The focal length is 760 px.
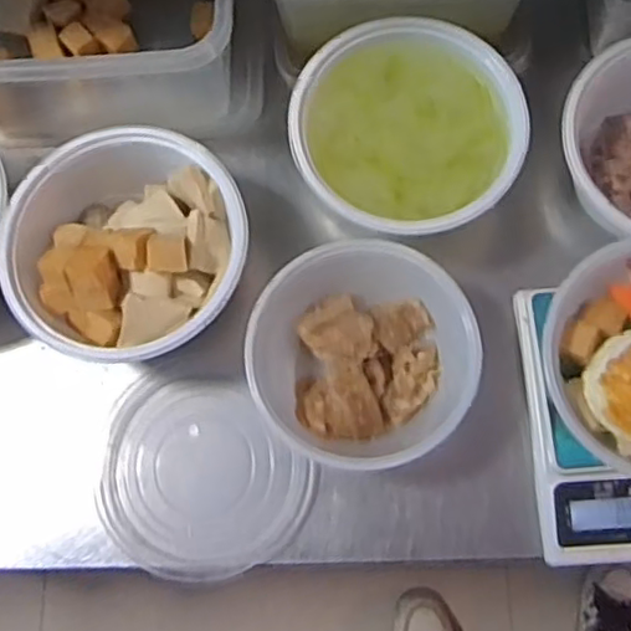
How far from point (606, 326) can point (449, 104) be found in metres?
0.212

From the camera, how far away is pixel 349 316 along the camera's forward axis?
58.4 centimetres

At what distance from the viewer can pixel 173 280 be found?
0.581 metres

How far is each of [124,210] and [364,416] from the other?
0.249 m

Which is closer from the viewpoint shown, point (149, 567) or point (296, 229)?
point (149, 567)

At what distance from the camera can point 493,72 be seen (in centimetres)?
57.8

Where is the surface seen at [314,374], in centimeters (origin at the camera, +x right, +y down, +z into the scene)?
(0.0, 4.6, 60.2)

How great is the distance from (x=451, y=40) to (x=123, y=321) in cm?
33.7

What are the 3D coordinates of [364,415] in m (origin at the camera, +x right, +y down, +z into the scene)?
(0.037, 0.075, 0.577)

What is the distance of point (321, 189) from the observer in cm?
56.4

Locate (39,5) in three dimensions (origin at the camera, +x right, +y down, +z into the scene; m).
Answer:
(-0.253, -0.284, 0.682)

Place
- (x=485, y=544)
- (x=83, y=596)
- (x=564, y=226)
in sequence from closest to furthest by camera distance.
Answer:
(x=485, y=544), (x=564, y=226), (x=83, y=596)

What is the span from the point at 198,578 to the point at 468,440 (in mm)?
229

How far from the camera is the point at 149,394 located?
61.8cm

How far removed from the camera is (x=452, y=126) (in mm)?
586

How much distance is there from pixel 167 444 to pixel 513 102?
381 mm

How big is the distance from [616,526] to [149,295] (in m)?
0.382

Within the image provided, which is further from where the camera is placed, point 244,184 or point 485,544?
point 244,184

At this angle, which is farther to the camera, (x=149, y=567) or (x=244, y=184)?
(x=244, y=184)

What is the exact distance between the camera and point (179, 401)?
2.016 ft

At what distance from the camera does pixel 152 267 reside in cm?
56.5

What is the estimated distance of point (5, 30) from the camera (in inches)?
26.72

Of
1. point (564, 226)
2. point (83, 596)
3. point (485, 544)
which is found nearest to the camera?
point (485, 544)
